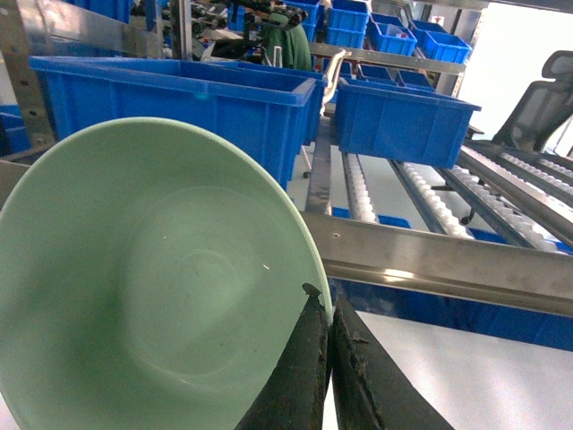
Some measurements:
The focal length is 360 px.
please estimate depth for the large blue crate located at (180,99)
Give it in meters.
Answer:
About 0.461 m
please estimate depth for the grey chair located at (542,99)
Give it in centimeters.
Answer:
About 170.8 cm
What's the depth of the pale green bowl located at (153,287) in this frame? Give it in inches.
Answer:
About 6.0 in
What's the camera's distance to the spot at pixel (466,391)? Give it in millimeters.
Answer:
About 515 mm
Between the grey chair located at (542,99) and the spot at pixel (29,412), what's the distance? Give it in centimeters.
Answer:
About 213.2 cm
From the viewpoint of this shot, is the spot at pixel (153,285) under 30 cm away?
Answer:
Yep
